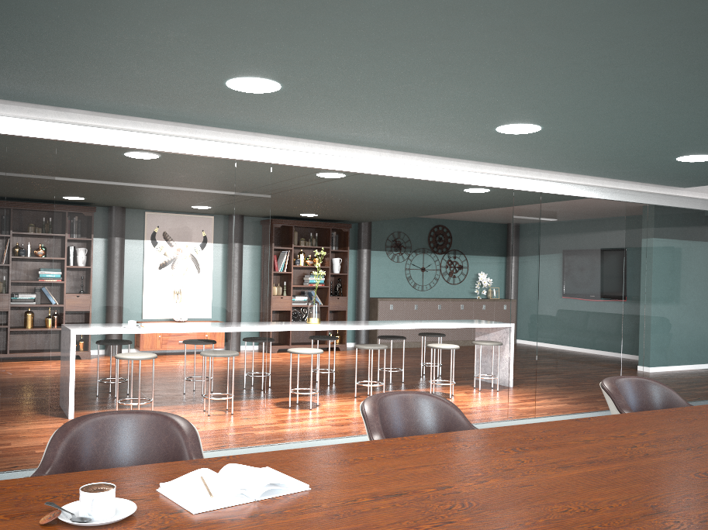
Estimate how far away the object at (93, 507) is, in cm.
132.4
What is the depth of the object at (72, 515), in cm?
130.6
